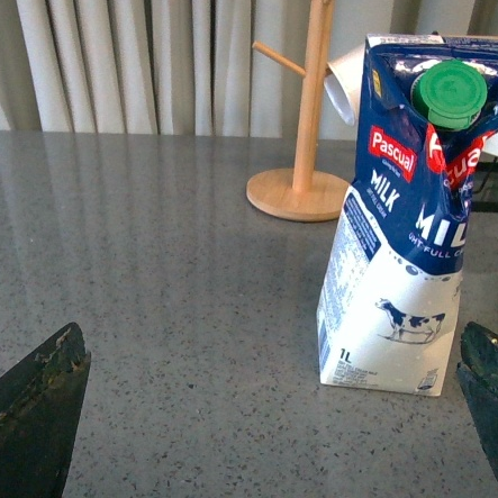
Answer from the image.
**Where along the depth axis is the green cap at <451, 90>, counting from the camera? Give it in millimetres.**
~200 mm

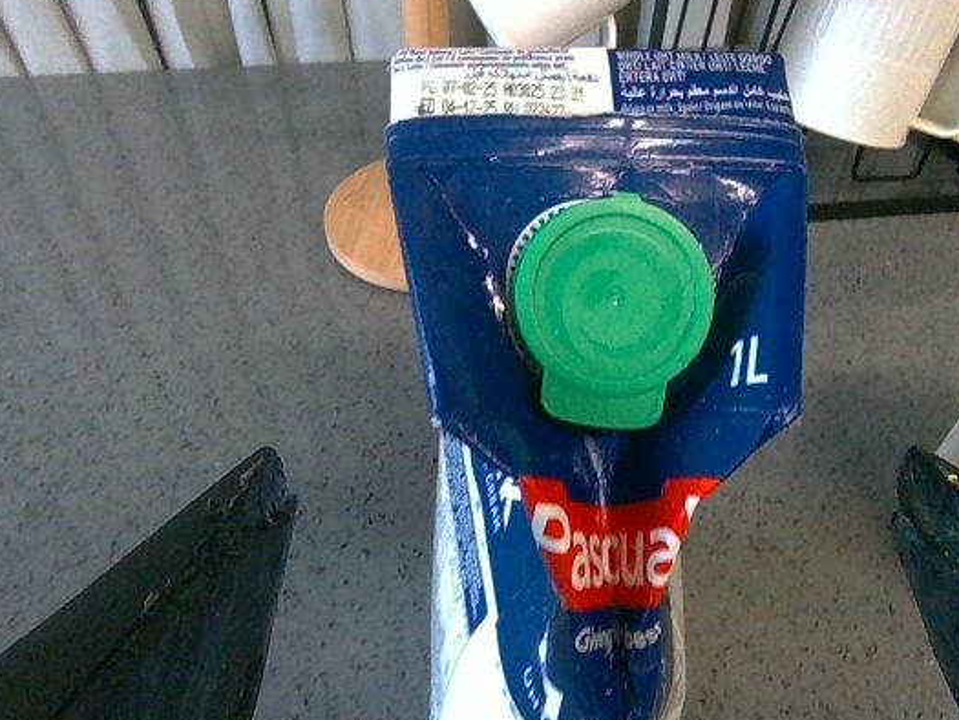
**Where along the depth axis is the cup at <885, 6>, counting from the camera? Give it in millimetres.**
~339 mm

